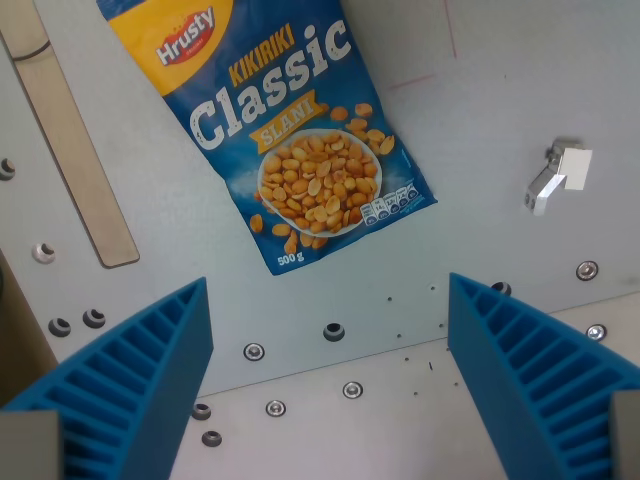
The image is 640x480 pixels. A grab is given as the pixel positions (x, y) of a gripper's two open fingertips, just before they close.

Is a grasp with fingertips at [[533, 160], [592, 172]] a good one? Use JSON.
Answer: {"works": true}

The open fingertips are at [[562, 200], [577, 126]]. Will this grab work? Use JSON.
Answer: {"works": true}

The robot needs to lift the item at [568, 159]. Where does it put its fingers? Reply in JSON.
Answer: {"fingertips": [[528, 166], [586, 190]]}

